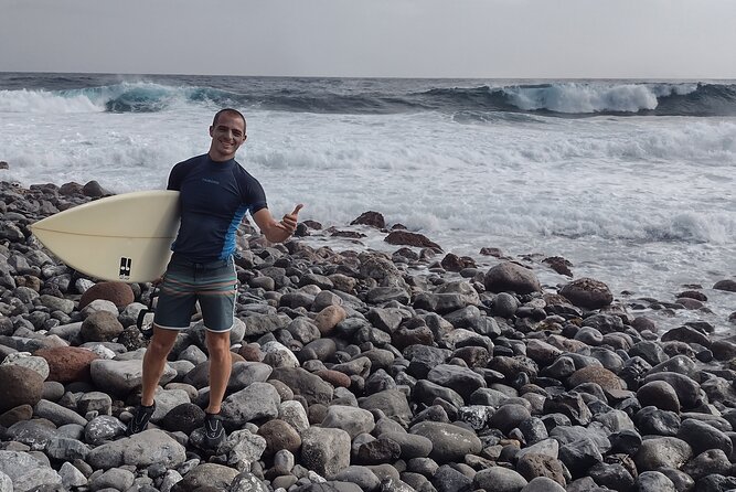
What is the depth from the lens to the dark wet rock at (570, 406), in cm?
437.1
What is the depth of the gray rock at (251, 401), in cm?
367.2
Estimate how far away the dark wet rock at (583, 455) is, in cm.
373.6
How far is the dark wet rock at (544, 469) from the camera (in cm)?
354.1
